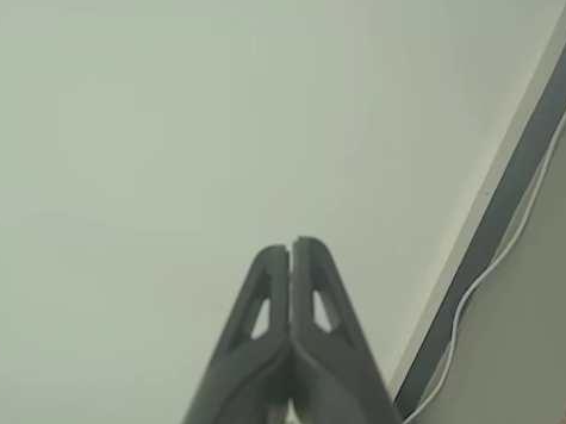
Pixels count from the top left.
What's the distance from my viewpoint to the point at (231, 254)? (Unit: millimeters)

Roughly 776 mm.

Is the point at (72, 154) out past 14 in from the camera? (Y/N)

Y.

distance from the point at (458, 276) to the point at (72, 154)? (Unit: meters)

Roughly 0.551 m.

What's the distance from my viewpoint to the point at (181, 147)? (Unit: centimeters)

Roughly 68.2 cm.

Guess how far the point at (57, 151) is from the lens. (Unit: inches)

Roughly 26.0 in.

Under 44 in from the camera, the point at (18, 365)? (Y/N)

Y.

